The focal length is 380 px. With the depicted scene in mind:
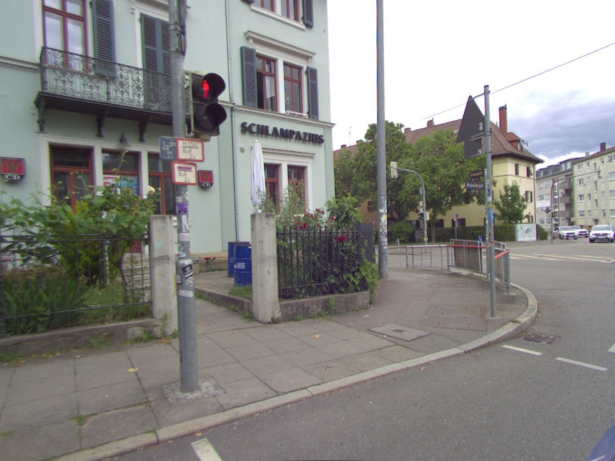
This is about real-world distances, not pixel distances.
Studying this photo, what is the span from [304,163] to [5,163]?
845cm

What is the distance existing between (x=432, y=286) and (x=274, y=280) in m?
5.07

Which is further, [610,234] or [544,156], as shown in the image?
[544,156]

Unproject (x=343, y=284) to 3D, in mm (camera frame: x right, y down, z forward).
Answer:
(672, 963, 7089)

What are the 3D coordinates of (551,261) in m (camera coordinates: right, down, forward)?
(10.42, 1.28, 15.84)

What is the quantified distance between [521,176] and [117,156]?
4312cm

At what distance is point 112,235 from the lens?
518 cm

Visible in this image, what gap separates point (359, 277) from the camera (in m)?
7.15

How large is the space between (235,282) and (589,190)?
79136mm

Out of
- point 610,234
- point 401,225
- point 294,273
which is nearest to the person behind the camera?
point 294,273

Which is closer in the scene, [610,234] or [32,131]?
[32,131]

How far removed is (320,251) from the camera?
6.97 metres

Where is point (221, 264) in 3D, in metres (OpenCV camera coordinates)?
(-2.56, 0.98, 11.63)

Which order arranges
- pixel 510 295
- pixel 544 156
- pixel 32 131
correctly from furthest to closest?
1. pixel 544 156
2. pixel 32 131
3. pixel 510 295

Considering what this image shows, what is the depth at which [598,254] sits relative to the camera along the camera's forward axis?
696 inches

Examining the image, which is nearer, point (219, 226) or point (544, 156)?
point (219, 226)

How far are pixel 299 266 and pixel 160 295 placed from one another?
137 inches

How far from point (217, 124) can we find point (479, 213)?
44561mm

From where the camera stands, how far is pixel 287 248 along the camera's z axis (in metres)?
6.45

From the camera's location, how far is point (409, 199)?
121 ft

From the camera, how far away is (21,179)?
8563mm

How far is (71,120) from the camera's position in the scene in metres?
9.29

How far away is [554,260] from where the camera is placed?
1622 centimetres
